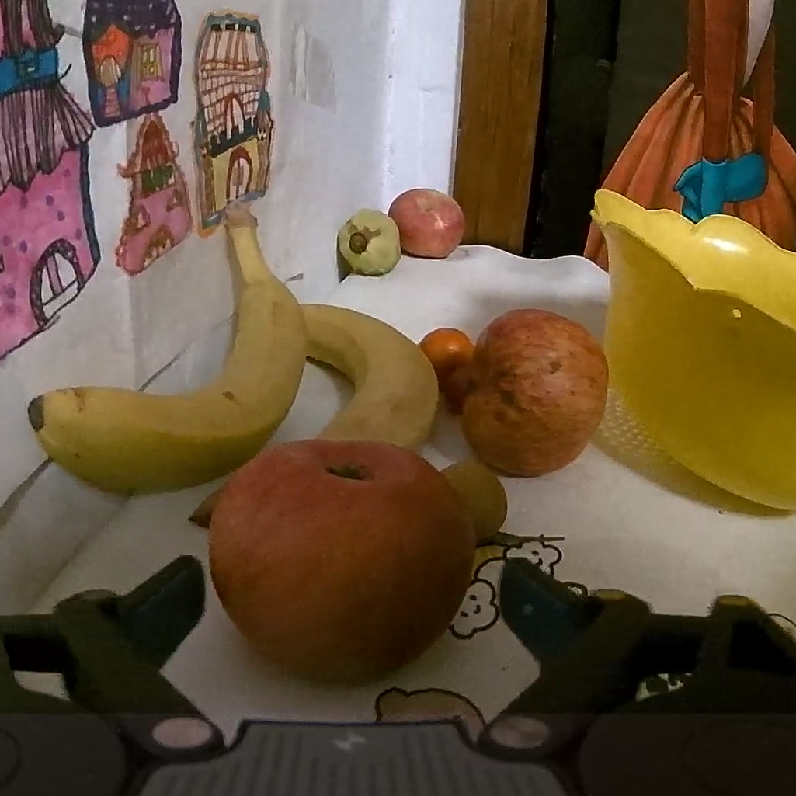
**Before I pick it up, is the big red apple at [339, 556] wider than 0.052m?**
yes

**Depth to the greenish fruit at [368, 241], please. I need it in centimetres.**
41.4cm

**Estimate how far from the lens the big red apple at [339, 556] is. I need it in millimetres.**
125mm

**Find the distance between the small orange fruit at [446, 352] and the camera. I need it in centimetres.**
27.2cm

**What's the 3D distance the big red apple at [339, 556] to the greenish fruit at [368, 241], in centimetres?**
33.3cm

